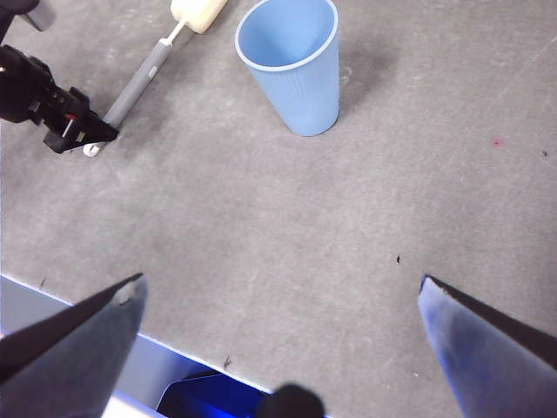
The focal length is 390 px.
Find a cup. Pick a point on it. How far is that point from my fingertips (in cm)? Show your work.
Where the fingertips would meet: at (285, 283), depth ≈ 13.4 cm
Cup: at (287, 38), depth ≈ 35.4 cm
Ahead = object depth − fingertip depth = 35.4 − 13.4 = 22.0 cm
Right of the fingertips ≈ 0.2 cm
Down from the fingertips ≈ -17.8 cm
Straight-line distance = √(ahead² + right² + down²) = √(22.0² + 0.2² + (-17.8)²) = 28.3 cm
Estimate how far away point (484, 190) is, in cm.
32.4
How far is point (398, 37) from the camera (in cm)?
40.9
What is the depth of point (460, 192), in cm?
32.7
